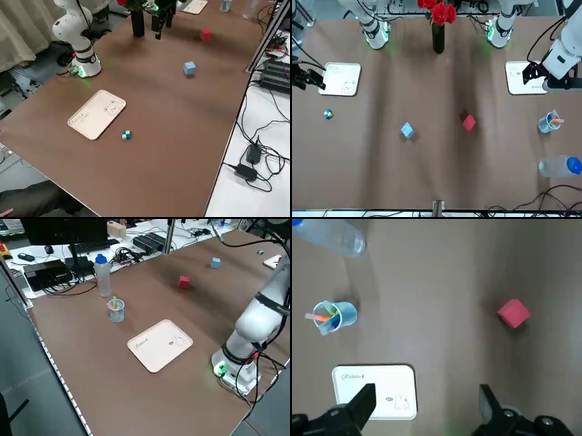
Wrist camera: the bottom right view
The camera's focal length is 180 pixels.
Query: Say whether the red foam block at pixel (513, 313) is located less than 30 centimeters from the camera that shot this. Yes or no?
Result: No.
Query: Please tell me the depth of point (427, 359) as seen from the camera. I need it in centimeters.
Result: The camera is 62.7 centimeters from point (427, 359).
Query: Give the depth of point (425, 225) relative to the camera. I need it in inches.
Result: That's 21.5 inches.
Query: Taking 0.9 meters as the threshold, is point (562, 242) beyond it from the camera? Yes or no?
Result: No.
